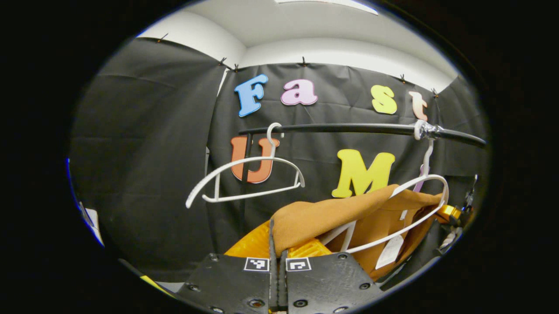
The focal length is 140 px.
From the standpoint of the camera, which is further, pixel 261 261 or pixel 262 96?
pixel 262 96

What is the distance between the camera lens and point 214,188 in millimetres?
809

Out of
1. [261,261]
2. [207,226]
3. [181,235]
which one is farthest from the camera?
[207,226]

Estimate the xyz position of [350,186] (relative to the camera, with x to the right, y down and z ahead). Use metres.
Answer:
(0.372, 0.163, 0.658)

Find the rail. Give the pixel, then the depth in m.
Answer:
[349, 128], 0.197 m

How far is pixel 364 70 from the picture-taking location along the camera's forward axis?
0.623 metres

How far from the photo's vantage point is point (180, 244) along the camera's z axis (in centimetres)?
55.5

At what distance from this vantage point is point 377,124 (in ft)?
0.538

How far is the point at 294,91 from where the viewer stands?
732 mm

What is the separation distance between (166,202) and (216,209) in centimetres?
34.0

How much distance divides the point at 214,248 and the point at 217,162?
71.1 centimetres

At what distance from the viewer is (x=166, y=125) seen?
1.844 ft

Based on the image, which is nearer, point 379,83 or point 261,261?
point 261,261

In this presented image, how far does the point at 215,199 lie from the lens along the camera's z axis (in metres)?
0.214

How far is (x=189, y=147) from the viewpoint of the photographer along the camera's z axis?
707mm

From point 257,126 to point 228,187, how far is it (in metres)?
0.450

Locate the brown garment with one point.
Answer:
[332, 216]

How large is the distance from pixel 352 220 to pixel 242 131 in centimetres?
37.5

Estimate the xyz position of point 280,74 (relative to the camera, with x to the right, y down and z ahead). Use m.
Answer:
(0.007, -0.628, 0.758)
